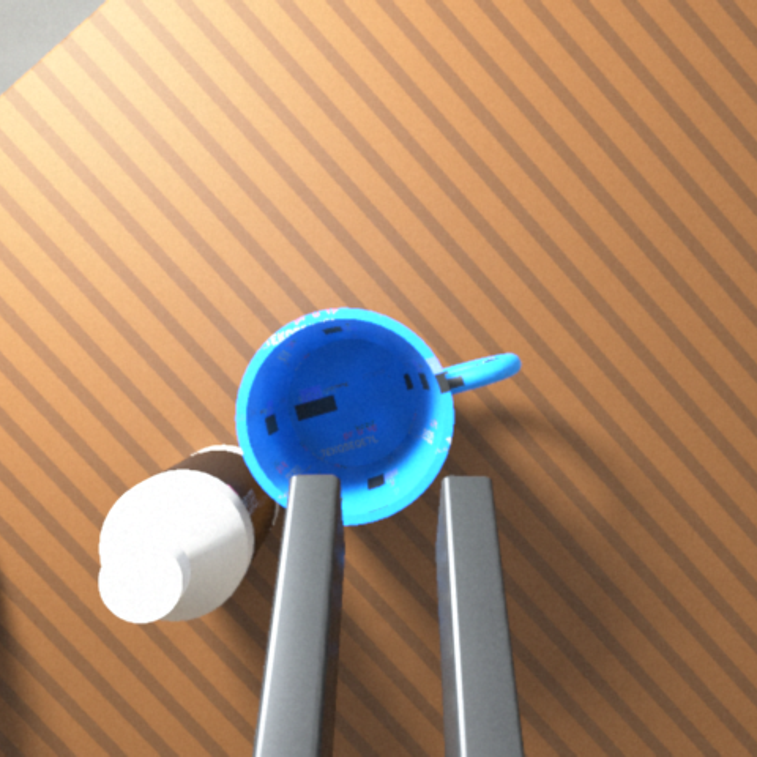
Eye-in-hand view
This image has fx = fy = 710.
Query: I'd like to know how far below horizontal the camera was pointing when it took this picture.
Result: 88 degrees.
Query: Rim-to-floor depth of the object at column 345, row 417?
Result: 9.4 cm.
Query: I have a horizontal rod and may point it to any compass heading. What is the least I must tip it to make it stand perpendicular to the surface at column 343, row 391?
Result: 90 degrees.
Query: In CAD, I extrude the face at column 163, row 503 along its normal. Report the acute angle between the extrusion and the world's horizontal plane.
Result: 32 degrees.
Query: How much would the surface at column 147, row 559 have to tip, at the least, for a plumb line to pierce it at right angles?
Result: 0 degrees.
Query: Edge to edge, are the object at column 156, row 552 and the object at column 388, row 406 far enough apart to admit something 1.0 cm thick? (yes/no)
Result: Yes.
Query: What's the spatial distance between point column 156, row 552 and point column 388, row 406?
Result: 17.3 cm.
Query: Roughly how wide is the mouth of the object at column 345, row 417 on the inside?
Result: 8.6 cm.
